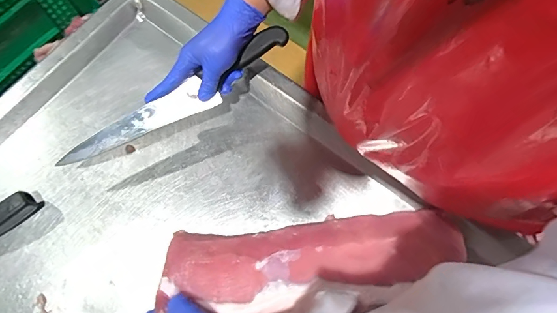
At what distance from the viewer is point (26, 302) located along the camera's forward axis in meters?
0.499

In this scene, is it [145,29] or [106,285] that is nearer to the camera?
[106,285]

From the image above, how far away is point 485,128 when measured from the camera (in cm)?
22.5

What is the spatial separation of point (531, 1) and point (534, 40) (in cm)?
1.8

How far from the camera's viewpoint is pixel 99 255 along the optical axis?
52.3cm

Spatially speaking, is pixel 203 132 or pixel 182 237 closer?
pixel 182 237

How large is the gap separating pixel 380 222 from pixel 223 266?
0.733ft

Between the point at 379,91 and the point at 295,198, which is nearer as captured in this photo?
the point at 379,91

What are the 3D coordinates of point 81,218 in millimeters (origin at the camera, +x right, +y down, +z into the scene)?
(-290, 90, 536)

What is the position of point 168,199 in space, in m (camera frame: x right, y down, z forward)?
(-0.164, 0.064, 0.545)

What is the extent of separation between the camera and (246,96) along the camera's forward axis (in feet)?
1.937

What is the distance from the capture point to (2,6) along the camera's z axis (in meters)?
0.847

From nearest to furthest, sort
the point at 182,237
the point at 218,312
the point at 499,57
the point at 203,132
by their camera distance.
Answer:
1. the point at 499,57
2. the point at 218,312
3. the point at 182,237
4. the point at 203,132

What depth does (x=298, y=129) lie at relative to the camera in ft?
1.867

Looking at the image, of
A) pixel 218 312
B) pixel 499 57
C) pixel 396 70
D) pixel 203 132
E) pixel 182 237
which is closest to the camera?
pixel 499 57

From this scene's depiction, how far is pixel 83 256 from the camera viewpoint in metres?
0.521

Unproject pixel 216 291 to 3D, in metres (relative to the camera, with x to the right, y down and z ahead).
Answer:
(-0.077, 0.167, 0.454)

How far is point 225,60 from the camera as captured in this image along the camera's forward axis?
477 millimetres

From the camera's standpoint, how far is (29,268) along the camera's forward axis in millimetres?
512

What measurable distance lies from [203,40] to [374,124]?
25.6 cm

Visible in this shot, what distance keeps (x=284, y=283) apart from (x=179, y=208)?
196mm

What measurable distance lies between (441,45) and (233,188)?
37.8 centimetres

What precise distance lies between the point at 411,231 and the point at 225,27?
360mm
